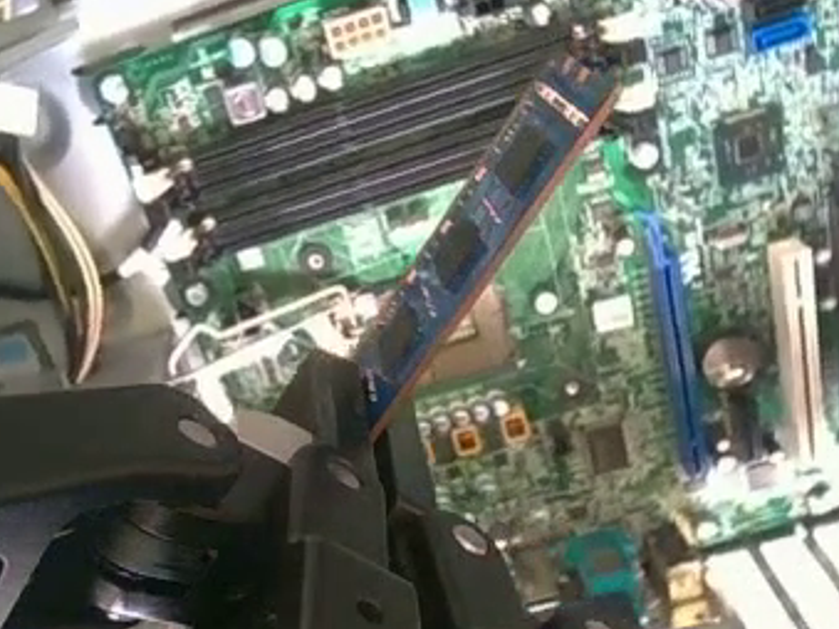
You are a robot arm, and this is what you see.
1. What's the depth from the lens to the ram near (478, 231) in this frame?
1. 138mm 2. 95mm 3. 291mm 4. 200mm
1.
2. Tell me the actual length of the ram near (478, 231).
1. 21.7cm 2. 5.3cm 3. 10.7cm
2.
